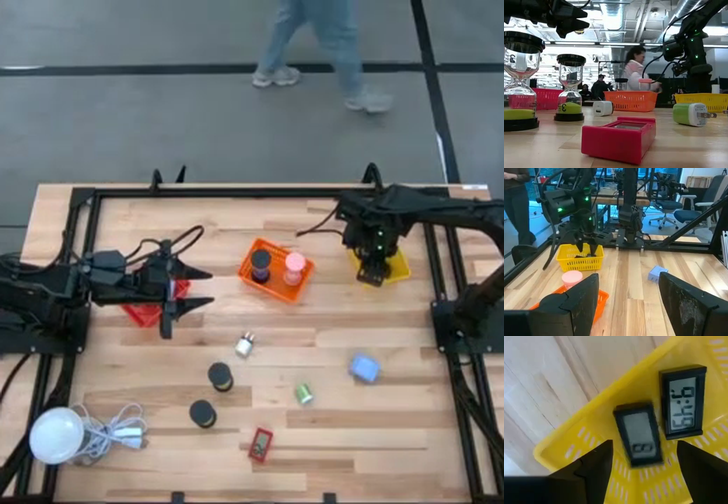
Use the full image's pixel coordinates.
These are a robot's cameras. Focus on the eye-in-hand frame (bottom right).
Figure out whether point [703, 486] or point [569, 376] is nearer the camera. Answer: Point [703, 486].
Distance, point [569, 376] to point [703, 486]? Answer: 0.127 m.
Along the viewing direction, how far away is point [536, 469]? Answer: 0.183 m.
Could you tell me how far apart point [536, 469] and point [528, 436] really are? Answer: 0.044 m.
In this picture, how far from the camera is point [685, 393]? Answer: 0.121 m.
